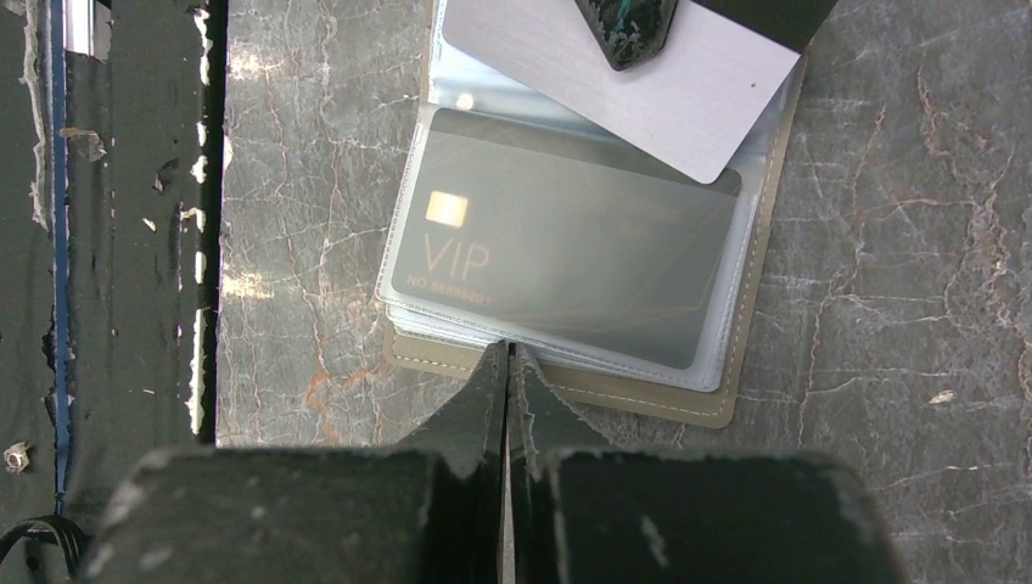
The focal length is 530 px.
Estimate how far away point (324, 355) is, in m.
0.177
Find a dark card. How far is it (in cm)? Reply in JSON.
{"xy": [564, 236], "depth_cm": 14.1}
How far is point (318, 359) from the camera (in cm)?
17.8
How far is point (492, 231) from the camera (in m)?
0.145
